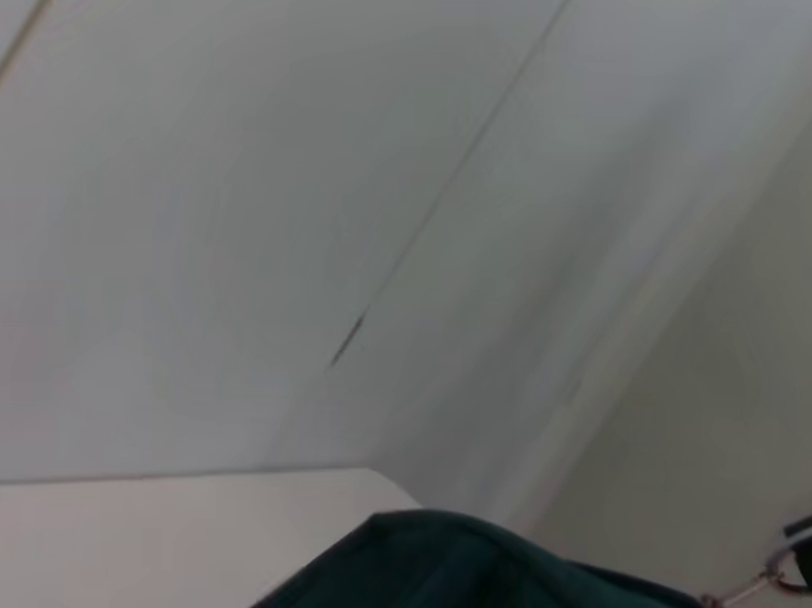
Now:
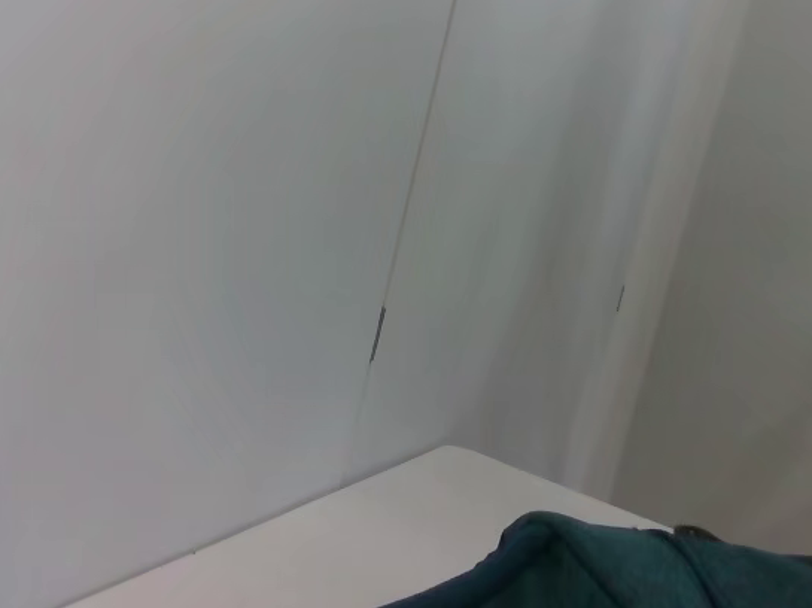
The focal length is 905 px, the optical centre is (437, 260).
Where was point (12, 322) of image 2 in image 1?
[29, 202]
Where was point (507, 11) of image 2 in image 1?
[566, 86]
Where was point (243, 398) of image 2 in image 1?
[203, 353]
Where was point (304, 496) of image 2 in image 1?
[221, 469]
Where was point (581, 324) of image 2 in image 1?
[528, 402]
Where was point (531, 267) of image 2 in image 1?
[502, 330]
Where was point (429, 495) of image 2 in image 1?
[337, 510]
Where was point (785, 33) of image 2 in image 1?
[803, 201]
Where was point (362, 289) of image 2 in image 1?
[346, 293]
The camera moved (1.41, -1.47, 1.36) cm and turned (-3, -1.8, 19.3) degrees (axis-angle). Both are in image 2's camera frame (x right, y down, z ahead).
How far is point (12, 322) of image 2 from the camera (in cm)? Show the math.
Same point in image 1: (29, 202)
Lens distortion: small
Corrected for the turn = (29, 202) rotated by (3, 1.8, -19.3) degrees = (58, 288)
Shift in x = 58 − 12 = 46 px
Pixels from centre = 58 − 437 = -379 px
Depth = (focal length × move right − pixels from centre × move ahead) / shift = (905 × 1.41 − (-379) × 1.36) / 46 = (1276.05 − (-515.44)) / 46 = 1791.49 / 46 = 38.9 cm
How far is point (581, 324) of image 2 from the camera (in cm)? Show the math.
Same point in image 1: (528, 402)
Lens distortion: small
Corrected for the turn = (528, 402) rotated by (3, 1.8, -19.3) degrees = (590, 313)
Shift in y = 313 − 324 = -11 px
Pixels from centre = 313 − 260 = 53 px
Depth = (focal length × move down − pixels from centre × move ahead) / shift = (905 × (-1.47) − 53 × 1.36) / (-11) = (-1330.35 − 72.08) / (-11) = -1402.43 / (-11) = 127.5 cm
